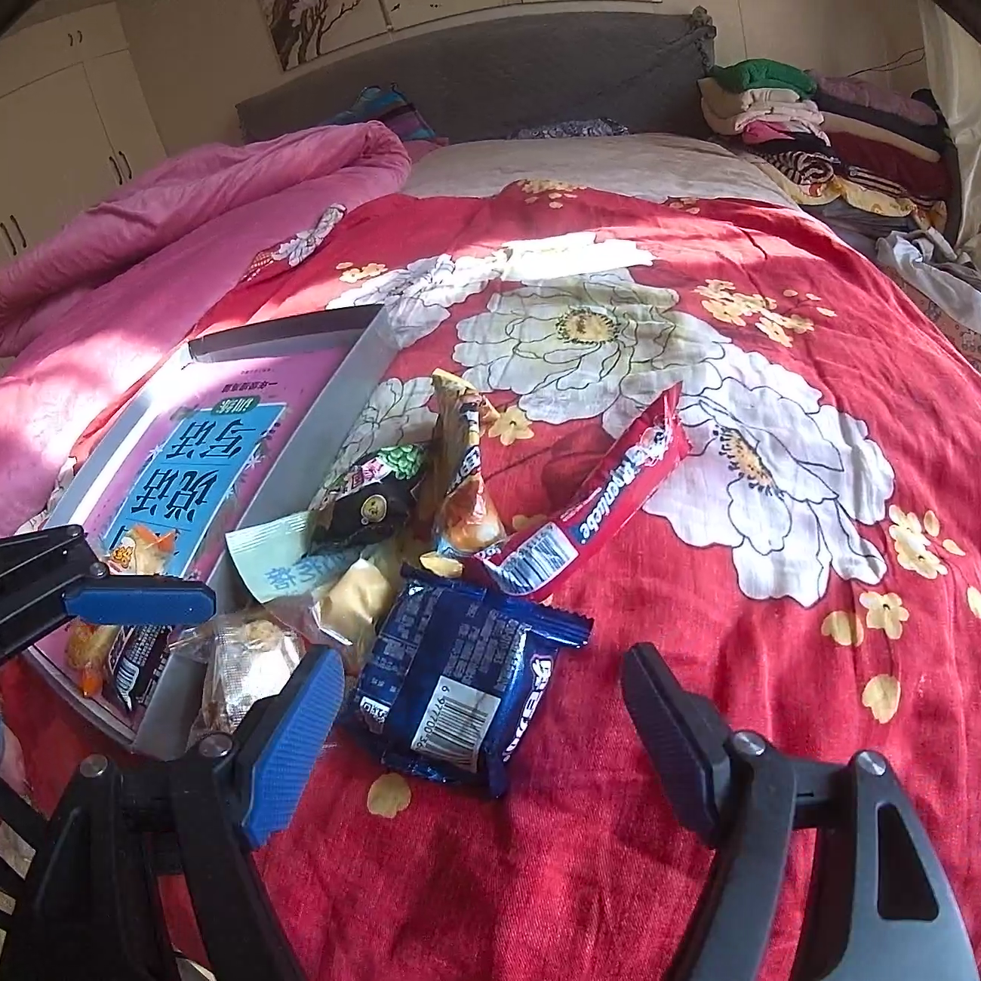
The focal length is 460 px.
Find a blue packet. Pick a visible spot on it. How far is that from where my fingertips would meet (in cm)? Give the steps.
Where the fingertips would meet: at (489, 655), depth ≈ 12.9 cm
Blue packet: at (459, 663), depth ≈ 14.1 cm
Ahead = object depth - fingertip depth = 14.1 - 12.9 = 1.2 cm
Right of the fingertips ≈ -0.9 cm
Down from the fingertips ≈ 0.6 cm
Straight-line distance = sqrt(ahead^2 + right^2 + down^2) = sqrt(1.2^2 + (-0.9)^2 + 0.6^2) = 1.6 cm
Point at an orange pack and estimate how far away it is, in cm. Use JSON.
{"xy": [136, 559], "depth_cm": 19.0}
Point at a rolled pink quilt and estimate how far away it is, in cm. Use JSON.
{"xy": [189, 210], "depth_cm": 53.7}
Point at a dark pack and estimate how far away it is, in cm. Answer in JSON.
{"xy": [136, 663], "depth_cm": 16.5}
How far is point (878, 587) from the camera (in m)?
0.135
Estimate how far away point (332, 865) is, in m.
0.123
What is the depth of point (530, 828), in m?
0.120
